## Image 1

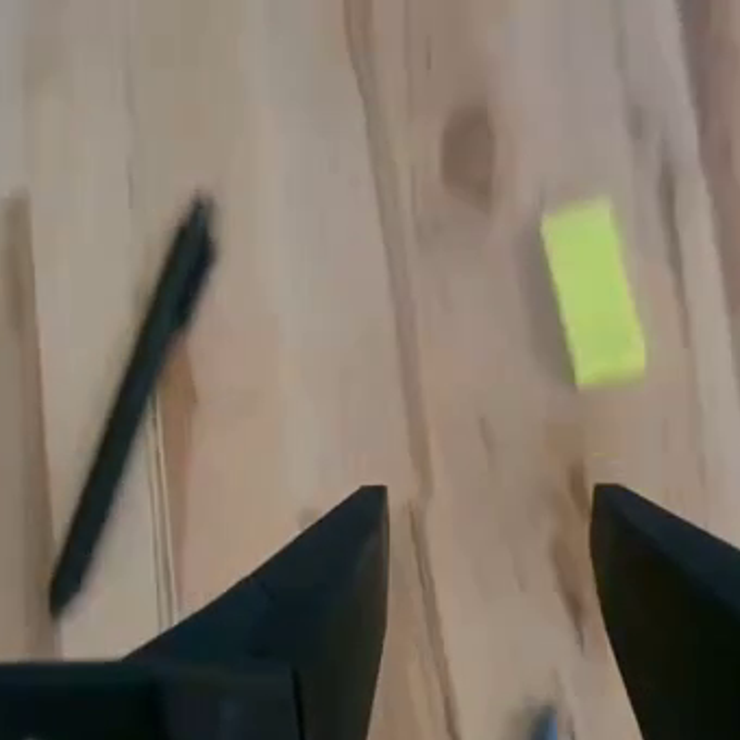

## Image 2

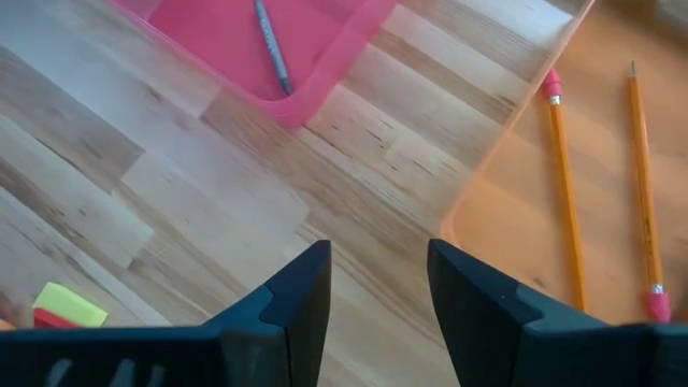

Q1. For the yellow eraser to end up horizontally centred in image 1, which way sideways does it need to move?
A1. Left.

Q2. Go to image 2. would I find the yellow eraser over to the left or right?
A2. Left.

